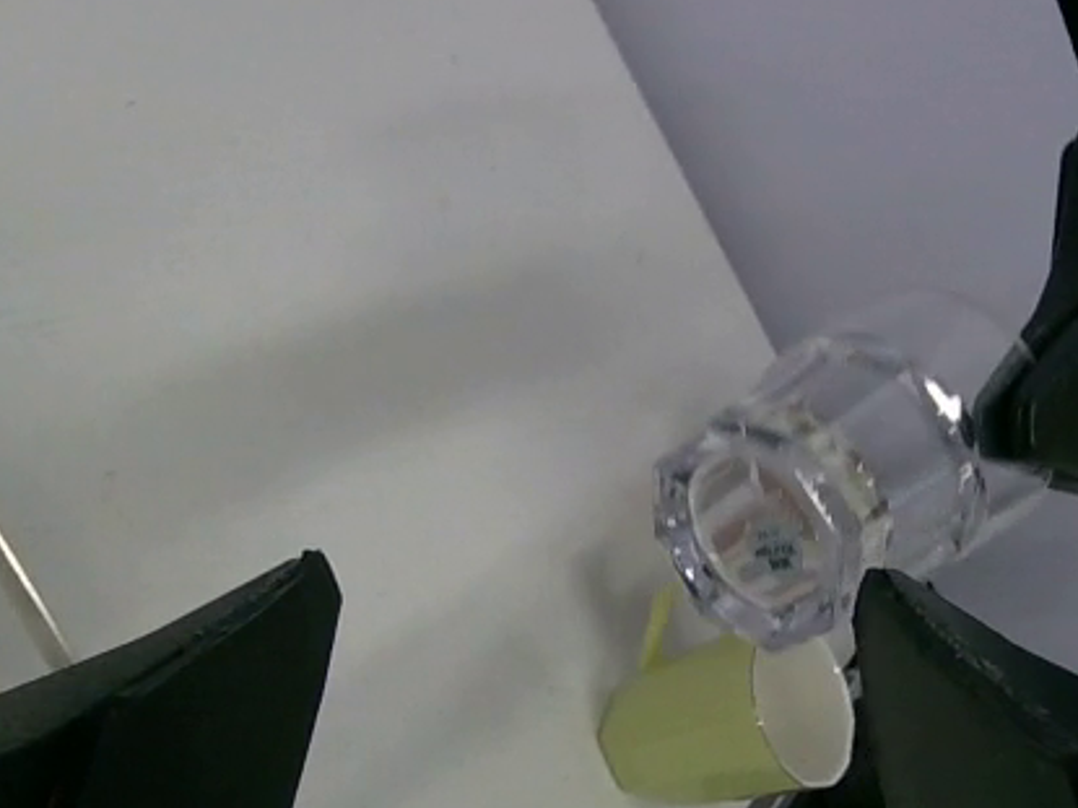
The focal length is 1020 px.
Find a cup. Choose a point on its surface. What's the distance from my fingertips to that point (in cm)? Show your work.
Where the fingertips would meet: pixel (591, 585), depth ~ 14.9 cm
Cup: pixel (731, 718), depth ~ 47.1 cm
Forward = object depth - fingertip depth = 47.1 - 14.9 = 32.2 cm
Right of the fingertips ~ 5.2 cm
Down from the fingertips ~ 10.0 cm
Distance = sqrt(forward**2 + right**2 + down**2) = sqrt(32.2**2 + 5.2**2 + 10.0**2) = 34.1 cm
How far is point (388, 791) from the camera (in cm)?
43.3
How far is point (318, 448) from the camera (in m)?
0.47
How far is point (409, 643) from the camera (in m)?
0.47
